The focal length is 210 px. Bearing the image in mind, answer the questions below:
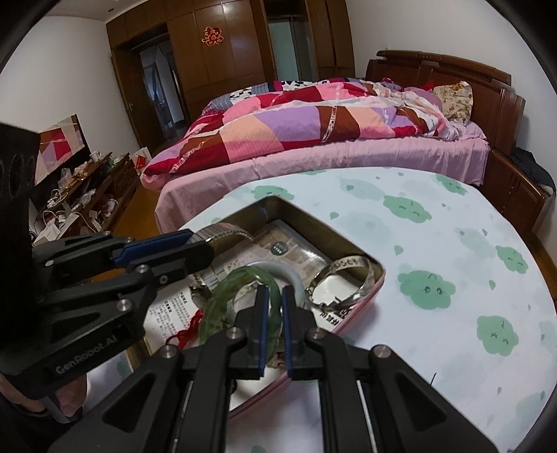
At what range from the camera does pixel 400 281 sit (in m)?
0.180

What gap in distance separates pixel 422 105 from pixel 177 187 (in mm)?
1403

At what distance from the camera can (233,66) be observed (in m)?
2.274

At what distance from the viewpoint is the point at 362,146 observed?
2.526 feet

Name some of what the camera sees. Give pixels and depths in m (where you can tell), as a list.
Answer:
- silver bangle (348, 279)
- tin (369, 275): 0.137 m
- green bangle (240, 282)

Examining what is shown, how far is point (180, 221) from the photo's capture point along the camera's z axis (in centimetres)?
81.2

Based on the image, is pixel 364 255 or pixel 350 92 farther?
pixel 350 92

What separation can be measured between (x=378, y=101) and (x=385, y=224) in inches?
43.37

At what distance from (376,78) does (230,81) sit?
198.3cm

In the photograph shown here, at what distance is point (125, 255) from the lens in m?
0.108

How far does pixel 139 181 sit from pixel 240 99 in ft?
4.702

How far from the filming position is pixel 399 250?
204 mm

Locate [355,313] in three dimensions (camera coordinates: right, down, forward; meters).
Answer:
(0.057, 0.051, 0.131)

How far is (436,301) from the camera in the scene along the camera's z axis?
153mm

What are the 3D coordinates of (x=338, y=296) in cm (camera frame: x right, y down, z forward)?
(6.0, 5.3, 18.3)

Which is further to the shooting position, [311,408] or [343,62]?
[343,62]

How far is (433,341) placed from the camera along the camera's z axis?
0.130 m

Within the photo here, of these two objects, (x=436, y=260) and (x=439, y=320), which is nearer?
(x=439, y=320)
